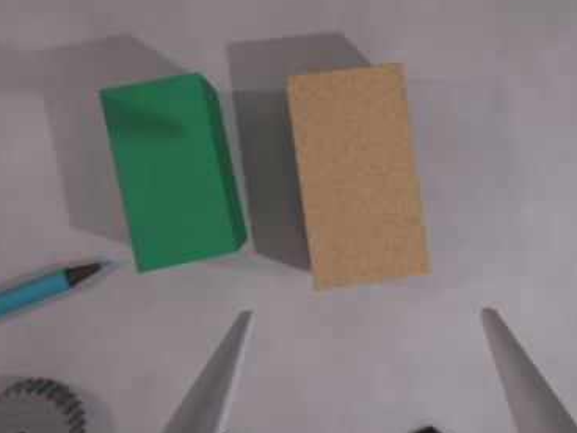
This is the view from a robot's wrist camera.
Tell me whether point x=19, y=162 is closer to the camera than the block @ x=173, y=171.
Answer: no
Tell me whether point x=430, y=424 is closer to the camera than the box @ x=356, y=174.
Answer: no
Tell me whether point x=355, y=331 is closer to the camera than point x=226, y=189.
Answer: no
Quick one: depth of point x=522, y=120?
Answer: approx. 12.7 inches
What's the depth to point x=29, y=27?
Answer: approx. 12.9 inches
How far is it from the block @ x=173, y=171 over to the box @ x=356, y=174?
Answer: approx. 3.6 inches
